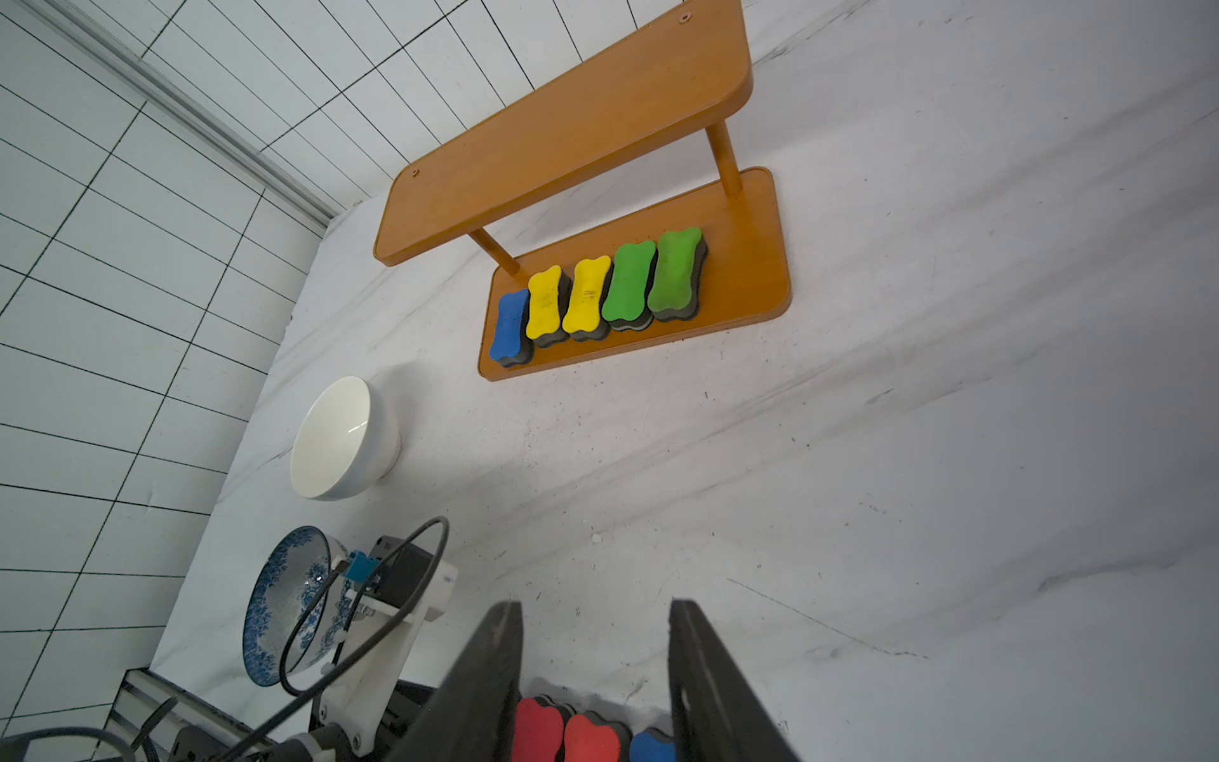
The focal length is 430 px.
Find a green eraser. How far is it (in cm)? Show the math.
Position in the image: (624, 308)
Edge pixels: (625, 329), (631, 244)
Span in the image = √((631 - 625)² + (329 - 244)²) = 85 px
Real span ≈ 7.4 cm
Distance = focal length · real span / span in the image = 430 · 7.4 / 85 = 37.4 cm
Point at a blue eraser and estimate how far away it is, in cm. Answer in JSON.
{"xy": [510, 353], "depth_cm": 39.6}
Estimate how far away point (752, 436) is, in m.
0.291
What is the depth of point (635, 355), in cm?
36.3
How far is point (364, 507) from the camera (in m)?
0.456
